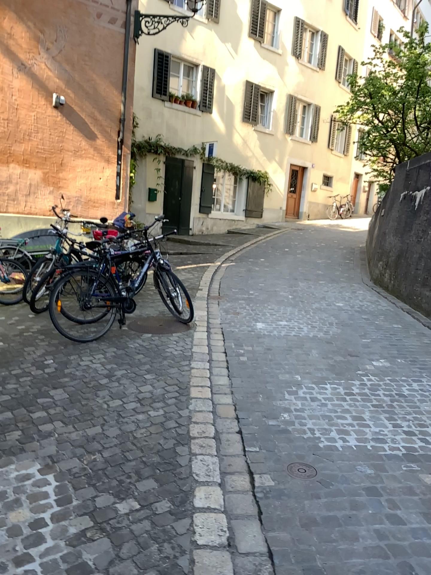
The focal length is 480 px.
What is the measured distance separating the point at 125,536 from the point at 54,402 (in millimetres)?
1515

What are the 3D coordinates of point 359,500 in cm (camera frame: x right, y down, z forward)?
(70, 105, 236)

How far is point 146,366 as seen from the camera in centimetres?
397

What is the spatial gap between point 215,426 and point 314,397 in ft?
3.02

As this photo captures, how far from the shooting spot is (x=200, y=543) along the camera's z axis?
1.96 metres

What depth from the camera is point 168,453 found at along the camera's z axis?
8.61 ft

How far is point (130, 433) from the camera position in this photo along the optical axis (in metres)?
2.84

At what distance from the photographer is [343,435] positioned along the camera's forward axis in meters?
3.01

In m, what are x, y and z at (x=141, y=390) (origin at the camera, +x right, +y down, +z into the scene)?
(-0.54, 0.76, 3.47)

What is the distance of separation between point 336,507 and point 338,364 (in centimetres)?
212

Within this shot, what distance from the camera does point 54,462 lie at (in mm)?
2533

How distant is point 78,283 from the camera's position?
15.6ft

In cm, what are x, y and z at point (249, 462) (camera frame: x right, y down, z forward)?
(18, 97, 265)

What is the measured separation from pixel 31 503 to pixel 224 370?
6.70 feet

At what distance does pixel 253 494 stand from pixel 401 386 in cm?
197

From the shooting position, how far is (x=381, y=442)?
2.94 meters

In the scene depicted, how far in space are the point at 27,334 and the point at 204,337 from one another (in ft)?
5.79

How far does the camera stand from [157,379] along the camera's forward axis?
3.69 meters
